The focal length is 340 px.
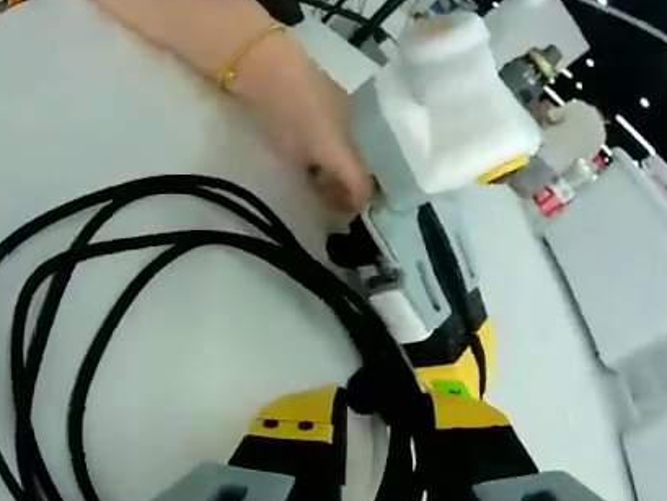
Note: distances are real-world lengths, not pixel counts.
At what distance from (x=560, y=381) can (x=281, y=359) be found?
1.108ft

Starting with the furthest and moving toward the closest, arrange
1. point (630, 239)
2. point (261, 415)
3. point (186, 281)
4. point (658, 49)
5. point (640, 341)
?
point (658, 49) > point (630, 239) > point (640, 341) > point (186, 281) > point (261, 415)

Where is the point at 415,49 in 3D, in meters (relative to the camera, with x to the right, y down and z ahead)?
(0.029, -0.076, 0.112)

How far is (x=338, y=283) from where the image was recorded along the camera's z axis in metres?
0.166

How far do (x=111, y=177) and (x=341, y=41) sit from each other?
47.9 centimetres

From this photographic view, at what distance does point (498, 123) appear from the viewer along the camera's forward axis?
116 mm

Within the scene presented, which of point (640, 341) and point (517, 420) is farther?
point (640, 341)

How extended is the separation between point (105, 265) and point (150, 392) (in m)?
0.046

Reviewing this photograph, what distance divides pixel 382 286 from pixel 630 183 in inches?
26.33

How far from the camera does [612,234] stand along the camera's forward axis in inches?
20.14

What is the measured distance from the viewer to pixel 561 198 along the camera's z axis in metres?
0.638

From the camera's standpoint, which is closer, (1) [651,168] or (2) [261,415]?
(2) [261,415]

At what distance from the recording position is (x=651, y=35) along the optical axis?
1857 millimetres

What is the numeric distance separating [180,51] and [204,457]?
0.720ft

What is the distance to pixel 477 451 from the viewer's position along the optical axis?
0.070 metres

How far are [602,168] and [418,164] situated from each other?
715mm

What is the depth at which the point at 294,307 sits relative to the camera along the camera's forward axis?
0.153 meters

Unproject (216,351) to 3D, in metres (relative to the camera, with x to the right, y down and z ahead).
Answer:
(-0.044, 0.037, 0.118)

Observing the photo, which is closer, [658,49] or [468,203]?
[468,203]

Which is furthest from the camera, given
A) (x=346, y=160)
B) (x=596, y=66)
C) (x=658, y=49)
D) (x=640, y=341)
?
(x=596, y=66)

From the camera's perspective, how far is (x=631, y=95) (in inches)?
119.63

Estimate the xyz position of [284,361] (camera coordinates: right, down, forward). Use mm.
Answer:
(-21, 45, 134)

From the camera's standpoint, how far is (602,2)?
7.226 ft
